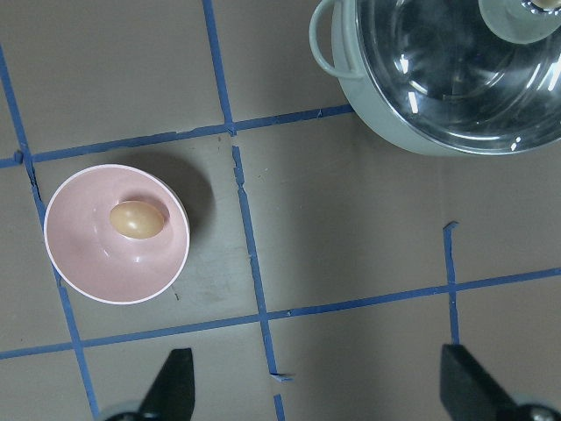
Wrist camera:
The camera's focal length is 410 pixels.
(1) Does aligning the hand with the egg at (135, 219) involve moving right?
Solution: no
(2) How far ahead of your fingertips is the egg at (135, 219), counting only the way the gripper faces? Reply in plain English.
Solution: The axial distance from the jaws to the egg at (135, 219) is 11.6 inches.
